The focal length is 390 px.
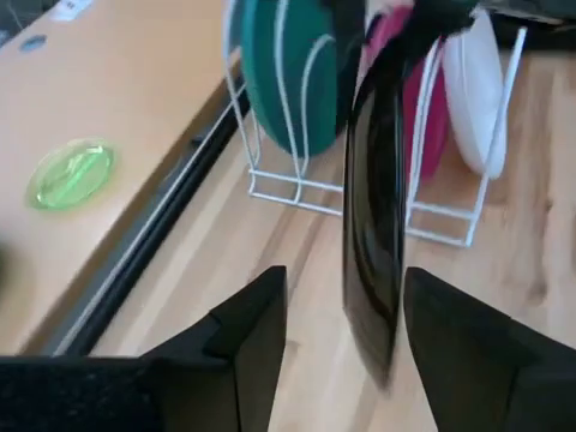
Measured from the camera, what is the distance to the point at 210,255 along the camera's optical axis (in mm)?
502

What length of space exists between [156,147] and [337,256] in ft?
1.24

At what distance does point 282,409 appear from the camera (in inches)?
14.84

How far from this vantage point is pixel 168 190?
0.59 metres

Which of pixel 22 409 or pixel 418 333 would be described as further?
pixel 418 333

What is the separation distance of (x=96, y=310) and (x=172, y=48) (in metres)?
0.61

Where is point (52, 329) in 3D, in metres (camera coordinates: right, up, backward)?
(-0.300, -0.144, -0.499)

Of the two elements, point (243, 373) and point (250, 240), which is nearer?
point (243, 373)

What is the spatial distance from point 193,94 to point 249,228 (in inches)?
13.66

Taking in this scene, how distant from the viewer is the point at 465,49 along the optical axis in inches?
14.96

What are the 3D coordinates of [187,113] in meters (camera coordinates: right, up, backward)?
(-0.177, 0.182, -0.695)

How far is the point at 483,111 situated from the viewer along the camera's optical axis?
39.7cm

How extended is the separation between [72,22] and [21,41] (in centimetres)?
14.5

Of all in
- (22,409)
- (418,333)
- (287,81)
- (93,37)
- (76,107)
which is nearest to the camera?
(22,409)

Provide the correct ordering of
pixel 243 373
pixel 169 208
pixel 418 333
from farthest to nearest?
pixel 169 208, pixel 418 333, pixel 243 373

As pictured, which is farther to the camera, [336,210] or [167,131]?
[167,131]

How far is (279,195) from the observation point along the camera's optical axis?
533mm

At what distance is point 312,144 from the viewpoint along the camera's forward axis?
0.53 metres

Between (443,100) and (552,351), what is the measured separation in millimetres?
425

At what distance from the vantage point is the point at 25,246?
0.58 meters

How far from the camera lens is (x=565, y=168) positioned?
0.47 metres

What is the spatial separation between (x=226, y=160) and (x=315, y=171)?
0.15m

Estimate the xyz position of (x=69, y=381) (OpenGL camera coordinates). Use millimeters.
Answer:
(-20, -15, -36)
